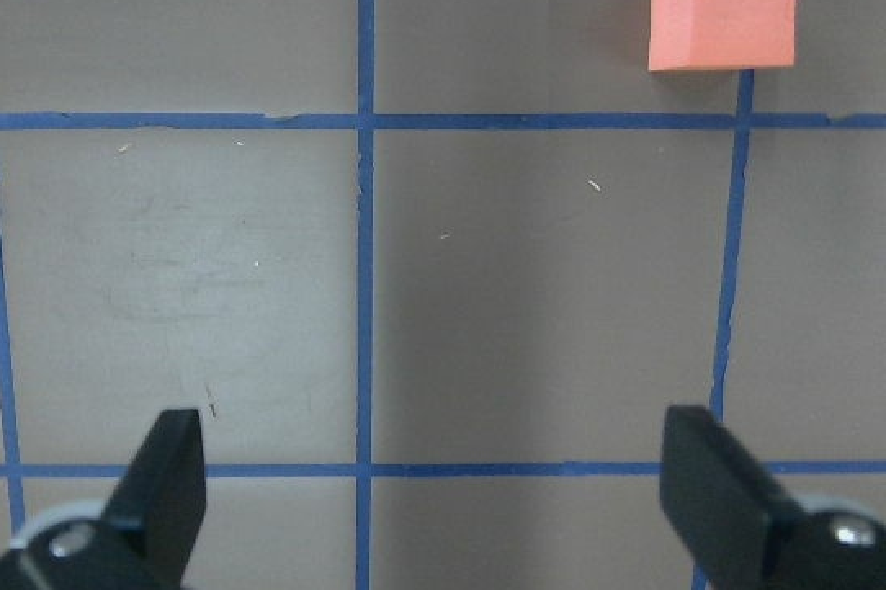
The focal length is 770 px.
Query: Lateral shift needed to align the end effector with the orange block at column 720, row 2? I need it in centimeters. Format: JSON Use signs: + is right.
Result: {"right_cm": 17.1}
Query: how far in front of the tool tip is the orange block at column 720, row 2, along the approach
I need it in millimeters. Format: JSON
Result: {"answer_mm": 295}
